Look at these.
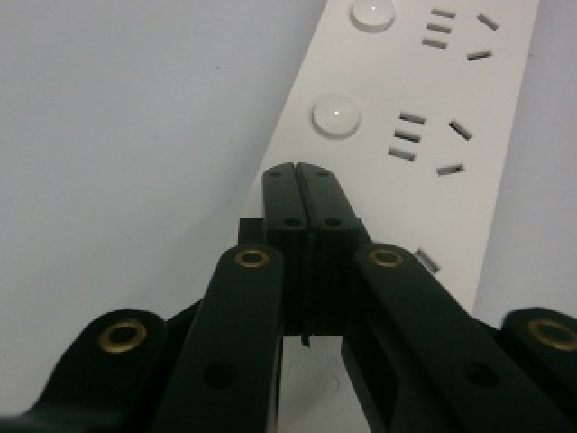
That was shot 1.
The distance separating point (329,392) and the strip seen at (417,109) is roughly 4 in.
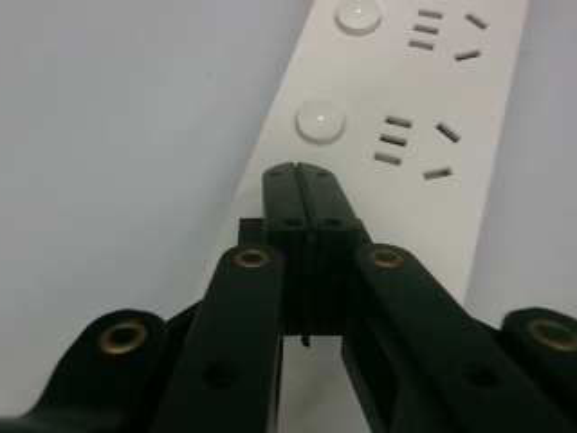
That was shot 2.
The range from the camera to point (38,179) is 6 in.
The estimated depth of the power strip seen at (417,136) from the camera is 5 in.
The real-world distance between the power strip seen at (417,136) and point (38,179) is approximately 6 in.
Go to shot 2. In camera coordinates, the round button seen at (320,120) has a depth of 5 in.
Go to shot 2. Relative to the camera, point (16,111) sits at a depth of 7 in.
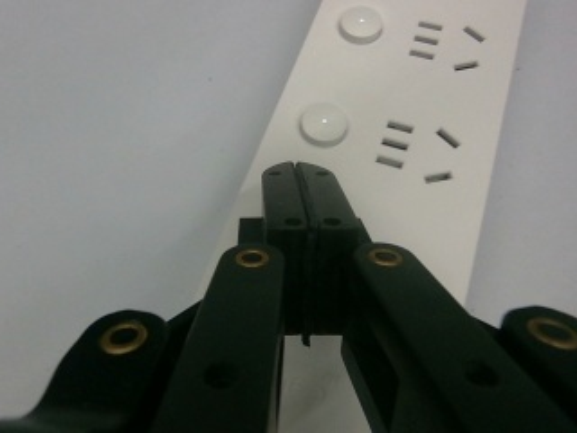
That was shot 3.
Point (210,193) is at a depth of 6 in.
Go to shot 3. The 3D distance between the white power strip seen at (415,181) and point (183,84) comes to 4 in.
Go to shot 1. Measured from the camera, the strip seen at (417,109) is 5 in away.
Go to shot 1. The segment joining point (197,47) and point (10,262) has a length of 5 in.
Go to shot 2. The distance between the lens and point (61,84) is 7 in.
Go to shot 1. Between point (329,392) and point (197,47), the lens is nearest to point (329,392).
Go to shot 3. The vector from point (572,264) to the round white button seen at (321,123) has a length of 4 in.
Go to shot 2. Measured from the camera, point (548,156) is 6 in away.
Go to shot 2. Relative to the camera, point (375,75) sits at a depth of 5 in.
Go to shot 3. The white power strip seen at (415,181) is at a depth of 5 in.
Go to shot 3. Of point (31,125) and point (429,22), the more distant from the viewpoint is point (31,125).
